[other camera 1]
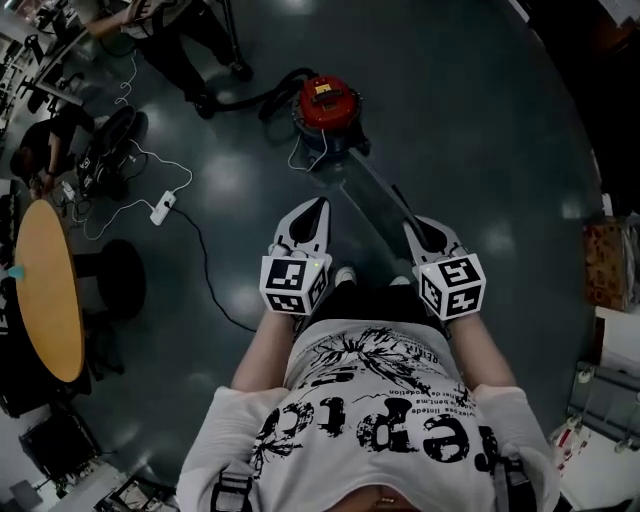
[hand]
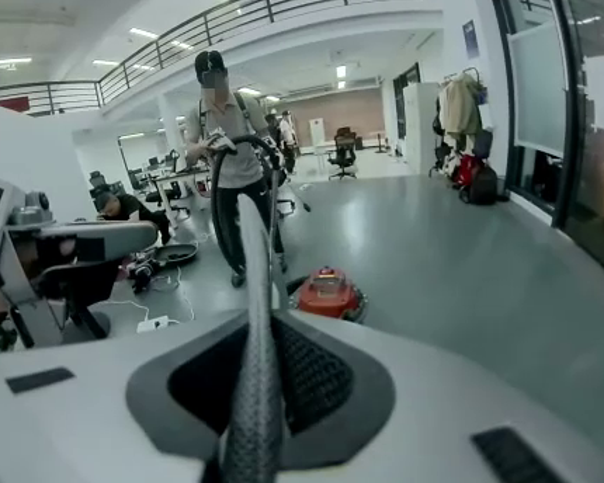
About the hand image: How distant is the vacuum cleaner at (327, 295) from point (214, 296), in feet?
3.4ft

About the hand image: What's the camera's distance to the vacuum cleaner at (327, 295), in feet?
2.7ft

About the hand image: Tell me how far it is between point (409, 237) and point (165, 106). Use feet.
17.3ft

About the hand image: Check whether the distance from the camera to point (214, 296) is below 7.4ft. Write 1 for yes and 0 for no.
1

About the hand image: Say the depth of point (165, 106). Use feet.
11.5ft

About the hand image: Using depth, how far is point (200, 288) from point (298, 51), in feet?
13.5ft

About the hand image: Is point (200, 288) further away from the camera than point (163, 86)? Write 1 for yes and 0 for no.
0

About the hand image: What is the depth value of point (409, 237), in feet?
6.2ft

